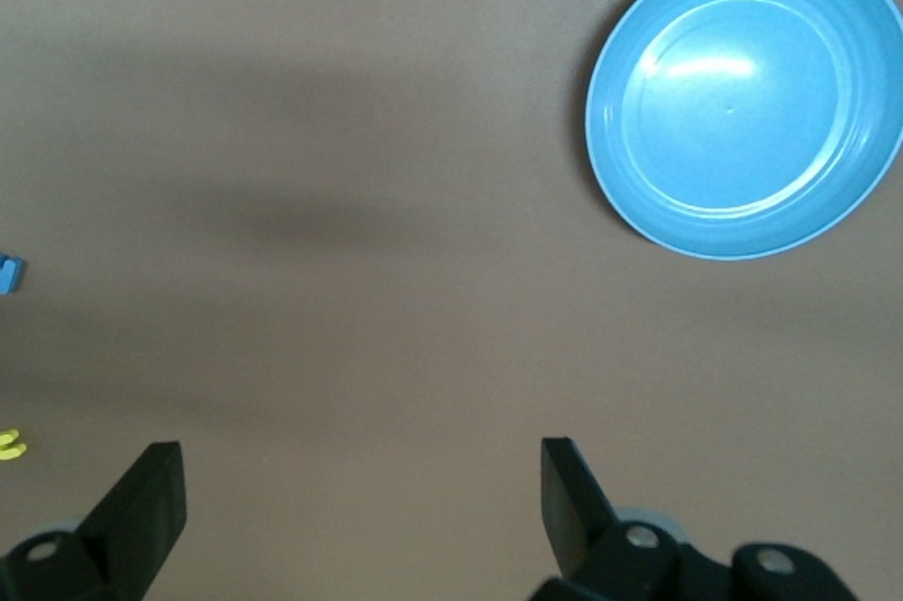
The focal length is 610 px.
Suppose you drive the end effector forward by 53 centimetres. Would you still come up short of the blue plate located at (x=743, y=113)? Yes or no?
no

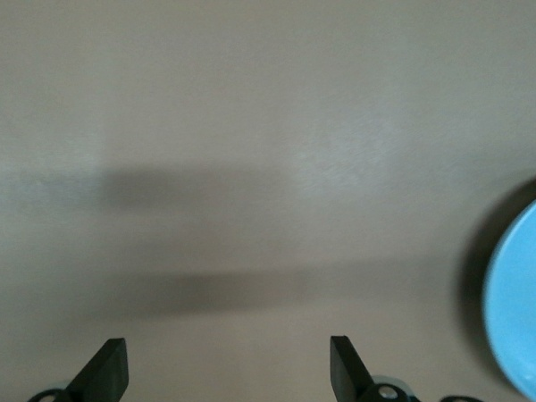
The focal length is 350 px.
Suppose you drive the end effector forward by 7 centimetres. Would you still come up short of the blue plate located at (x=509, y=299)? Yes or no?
yes

